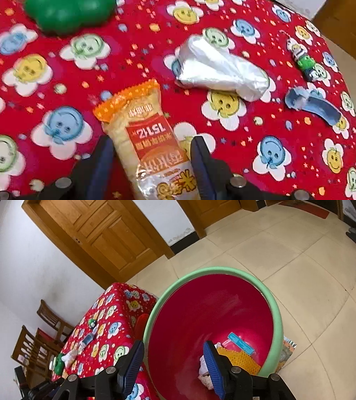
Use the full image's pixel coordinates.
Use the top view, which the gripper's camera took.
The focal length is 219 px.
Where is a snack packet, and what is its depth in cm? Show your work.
Location: (154, 163)
Edges: (125, 173), (186, 150)
Apparent span = √((186 - 125)² + (173 - 150)²) = 65 px
Actual span ≈ 3.5 cm
Distance from the camera = focal length × actual span / apparent span = 219 × 3.5 / 65 = 11.8 cm
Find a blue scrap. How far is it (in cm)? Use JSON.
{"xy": [314, 104], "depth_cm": 18.0}
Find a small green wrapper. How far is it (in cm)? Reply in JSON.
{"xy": [304, 60], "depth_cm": 21.0}
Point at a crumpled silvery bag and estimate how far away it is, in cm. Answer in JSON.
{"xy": [222, 67], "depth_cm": 15.6}
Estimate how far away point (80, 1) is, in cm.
17.8
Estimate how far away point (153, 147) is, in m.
0.118
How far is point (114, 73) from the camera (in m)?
0.167
